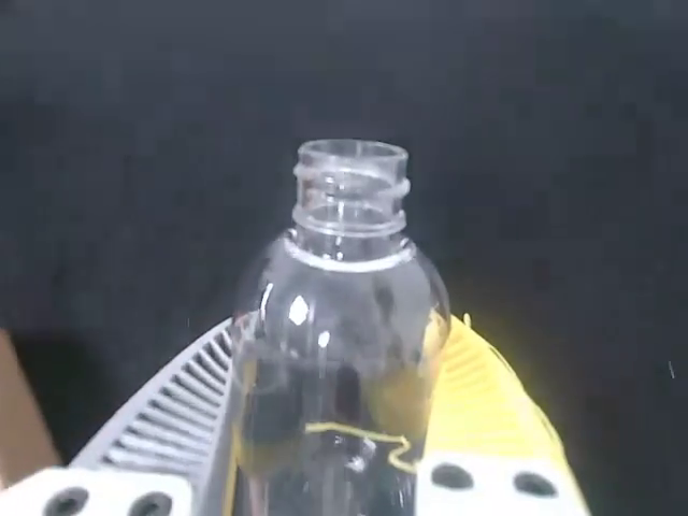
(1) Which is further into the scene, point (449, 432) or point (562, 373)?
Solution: Point (562, 373).
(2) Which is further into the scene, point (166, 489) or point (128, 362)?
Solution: Point (128, 362).
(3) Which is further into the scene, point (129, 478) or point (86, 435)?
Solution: Point (86, 435).
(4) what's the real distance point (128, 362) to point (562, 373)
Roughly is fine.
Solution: About 204 millimetres.
